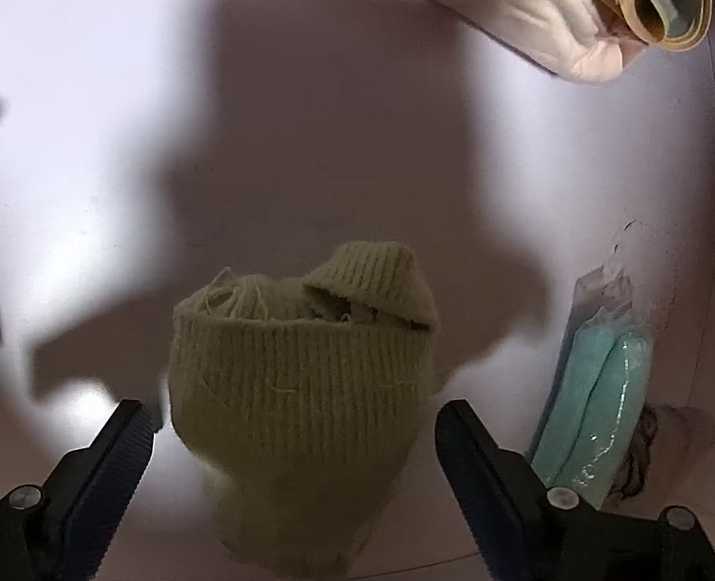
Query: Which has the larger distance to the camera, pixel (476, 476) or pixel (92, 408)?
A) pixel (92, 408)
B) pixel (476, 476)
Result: A) pixel (92, 408)
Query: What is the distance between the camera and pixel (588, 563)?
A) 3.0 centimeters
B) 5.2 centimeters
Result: B) 5.2 centimeters
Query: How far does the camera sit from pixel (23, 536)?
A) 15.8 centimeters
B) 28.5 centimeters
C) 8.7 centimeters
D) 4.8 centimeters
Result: D) 4.8 centimeters
